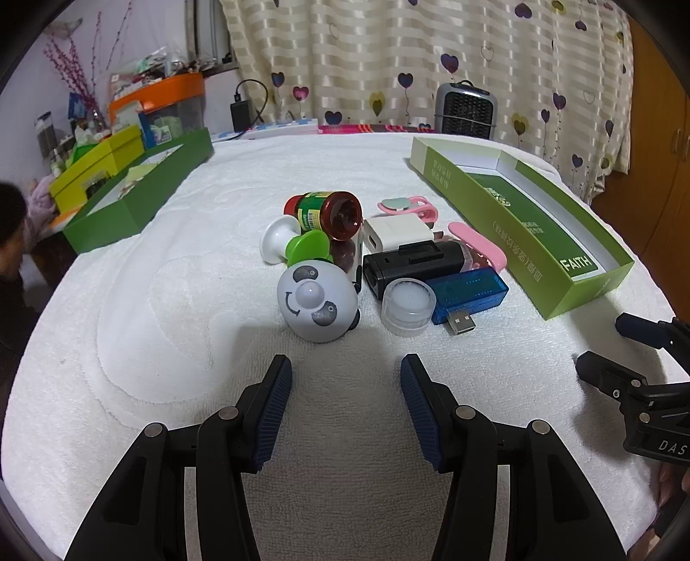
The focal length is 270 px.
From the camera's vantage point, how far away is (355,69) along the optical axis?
51.5 centimetres

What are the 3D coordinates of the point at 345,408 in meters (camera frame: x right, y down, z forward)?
(0.001, 0.050, 0.108)

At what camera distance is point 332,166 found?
287mm

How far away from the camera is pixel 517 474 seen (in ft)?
0.172

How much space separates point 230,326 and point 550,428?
6.01 inches

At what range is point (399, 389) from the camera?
113 mm

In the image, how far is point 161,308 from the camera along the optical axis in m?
0.144

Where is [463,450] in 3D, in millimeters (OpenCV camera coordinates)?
(33, 44, 59)

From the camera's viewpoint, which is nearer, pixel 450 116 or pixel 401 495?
pixel 401 495

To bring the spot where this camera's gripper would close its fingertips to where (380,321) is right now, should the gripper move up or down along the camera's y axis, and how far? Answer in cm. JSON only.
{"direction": "up", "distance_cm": 1.9}

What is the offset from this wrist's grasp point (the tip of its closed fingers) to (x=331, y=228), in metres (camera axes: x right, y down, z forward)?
(-0.007, -0.073, 0.025)

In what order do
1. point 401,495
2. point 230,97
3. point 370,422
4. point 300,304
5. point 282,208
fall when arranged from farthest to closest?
point 230,97, point 282,208, point 300,304, point 370,422, point 401,495

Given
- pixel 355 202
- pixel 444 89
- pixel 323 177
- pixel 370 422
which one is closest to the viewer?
pixel 370 422

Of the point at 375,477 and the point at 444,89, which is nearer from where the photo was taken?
the point at 375,477

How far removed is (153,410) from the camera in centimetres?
9.9

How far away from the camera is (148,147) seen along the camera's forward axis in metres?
0.491

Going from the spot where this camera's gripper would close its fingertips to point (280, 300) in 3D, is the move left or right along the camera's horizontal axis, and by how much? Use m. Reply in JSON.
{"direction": "left", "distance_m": 0.032}

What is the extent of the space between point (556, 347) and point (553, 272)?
0.149 ft

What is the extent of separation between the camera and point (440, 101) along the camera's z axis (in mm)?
366

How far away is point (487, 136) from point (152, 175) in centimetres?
52.8

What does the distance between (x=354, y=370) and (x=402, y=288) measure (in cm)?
4.7

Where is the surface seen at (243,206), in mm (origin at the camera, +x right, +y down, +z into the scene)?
(-93, -80, 226)

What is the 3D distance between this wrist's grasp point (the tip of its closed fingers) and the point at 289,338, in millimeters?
30

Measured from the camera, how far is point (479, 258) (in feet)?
0.510

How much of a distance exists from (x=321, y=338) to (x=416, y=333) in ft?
0.161

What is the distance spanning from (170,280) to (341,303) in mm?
129

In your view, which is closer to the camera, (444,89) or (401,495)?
(401,495)
